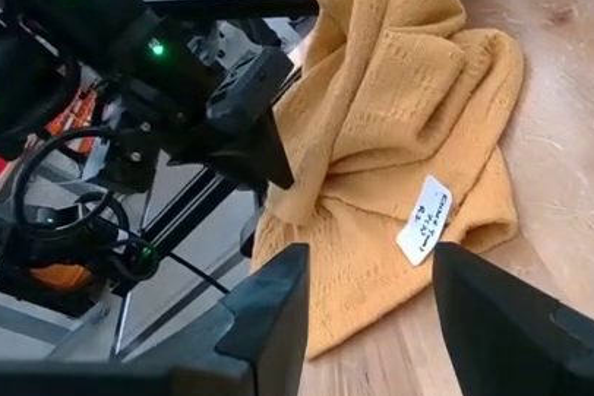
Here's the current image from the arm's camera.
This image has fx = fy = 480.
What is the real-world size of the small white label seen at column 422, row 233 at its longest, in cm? 4.7 cm
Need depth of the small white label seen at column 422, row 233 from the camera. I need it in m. 0.277 m
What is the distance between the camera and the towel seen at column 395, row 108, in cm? 31.4 cm
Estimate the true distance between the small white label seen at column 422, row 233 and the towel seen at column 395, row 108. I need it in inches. 3.4 in
